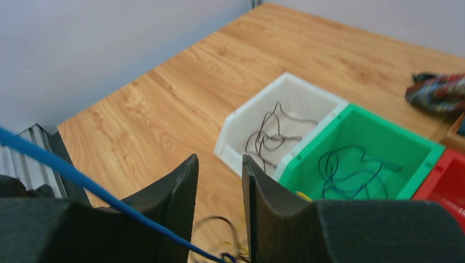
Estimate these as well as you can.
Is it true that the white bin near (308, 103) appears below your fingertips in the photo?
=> no
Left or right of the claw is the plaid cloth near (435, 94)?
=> right
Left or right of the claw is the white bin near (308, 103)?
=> right
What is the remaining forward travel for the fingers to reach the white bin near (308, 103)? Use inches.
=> 8.3
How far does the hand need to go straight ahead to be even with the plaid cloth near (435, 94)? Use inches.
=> 7.4
